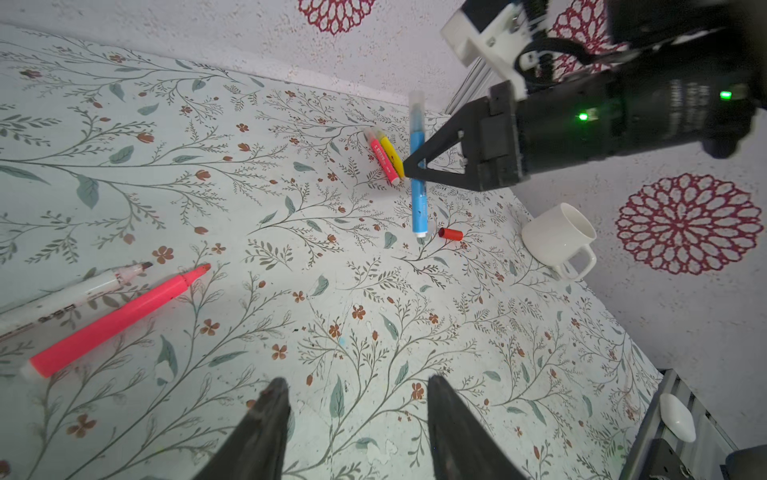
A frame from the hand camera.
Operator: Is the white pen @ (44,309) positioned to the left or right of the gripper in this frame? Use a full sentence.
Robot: Compared with the jaws, the white pen @ (44,309) is off to the left.
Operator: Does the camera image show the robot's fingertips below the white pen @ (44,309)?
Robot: Yes.
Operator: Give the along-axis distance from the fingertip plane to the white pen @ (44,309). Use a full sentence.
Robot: In the gripper's forward direction, the gap from the tips to the white pen @ (44,309) measures 0.085 meters.
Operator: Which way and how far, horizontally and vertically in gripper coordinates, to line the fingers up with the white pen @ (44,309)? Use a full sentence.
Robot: The sideways and vertical offset from the gripper's axis to the white pen @ (44,309) is 0.216 meters to the left and 0.036 meters down.
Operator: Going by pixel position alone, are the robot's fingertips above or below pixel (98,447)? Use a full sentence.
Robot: In the image, the robot's fingertips are above pixel (98,447).
